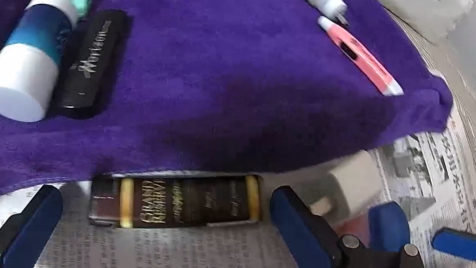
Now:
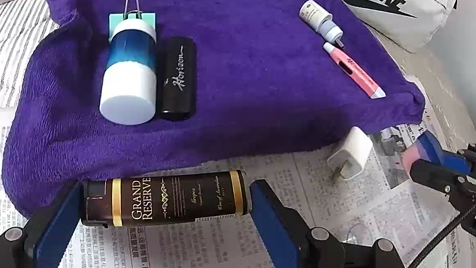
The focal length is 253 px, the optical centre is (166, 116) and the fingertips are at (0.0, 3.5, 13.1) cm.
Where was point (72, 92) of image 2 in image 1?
out of view
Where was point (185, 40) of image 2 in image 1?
[118, 14]
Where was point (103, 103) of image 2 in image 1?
out of view
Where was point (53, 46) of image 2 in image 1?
out of view
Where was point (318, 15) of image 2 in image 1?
out of view
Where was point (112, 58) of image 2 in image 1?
[8, 41]
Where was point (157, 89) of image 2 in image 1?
[58, 76]
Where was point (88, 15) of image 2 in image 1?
out of view
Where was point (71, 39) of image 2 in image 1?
out of view
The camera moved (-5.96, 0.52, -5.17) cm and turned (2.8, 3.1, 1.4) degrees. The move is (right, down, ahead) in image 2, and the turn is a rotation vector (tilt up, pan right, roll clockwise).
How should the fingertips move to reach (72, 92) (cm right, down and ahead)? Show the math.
Match in image 1: out of view, so can't triangulate
Estimated depth ≈ 16.0 cm
Right of the camera ≈ -6.2 cm
Down from the camera ≈ -1.6 cm
Offset = (right, down, depth) - fingertips = (-6.2, -1.6, 16.0) - (0.0, 3.5, 13.1) = (-6.2, -5.1, 2.9) cm
If I closed now, would that point be between the fingertips? no
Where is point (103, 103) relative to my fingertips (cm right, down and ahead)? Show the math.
Match in image 1: out of view, so can't triangulate
Estimated depth ≈ 15.0 cm
Right of the camera = (x - centre x) · depth / focal length = (103 - 166) · 15.0 / 253 = -3.7 cm
Down from the camera = (y - centre y) · depth / focal length = (103 - 116) · 15.0 / 253 = -0.8 cm
Offset = (right, down, depth) - fingertips = (-3.7, -0.8, 15.0) - (0.0, 3.5, 13.1) = (-3.7, -4.3, 1.9) cm
If I closed now, would that point be between the fingertips? no
